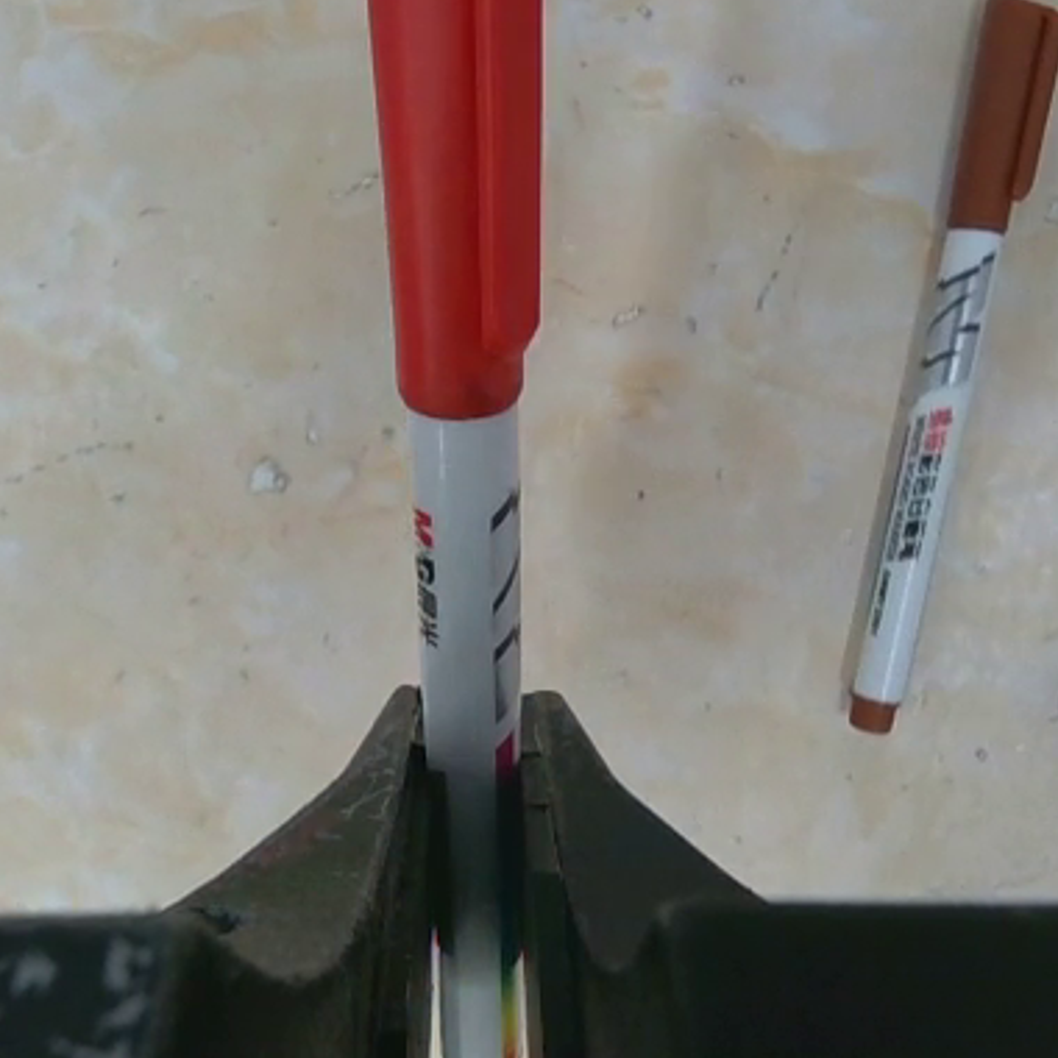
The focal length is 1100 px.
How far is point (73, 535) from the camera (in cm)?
24.9
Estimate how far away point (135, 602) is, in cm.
25.0
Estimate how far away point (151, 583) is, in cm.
24.9
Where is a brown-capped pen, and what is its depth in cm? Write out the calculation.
Pixel: (1023, 34)
Opposite edges: (884, 732), (1029, 0)
Size in the image = √((1029 - 884)² + (732 - 0)²) = 746 px
Physical size ≈ 13.9 cm
Distance from the camera = focal length · physical size / size in the image = 1100 · 13.9 / 746 = 20.5 cm
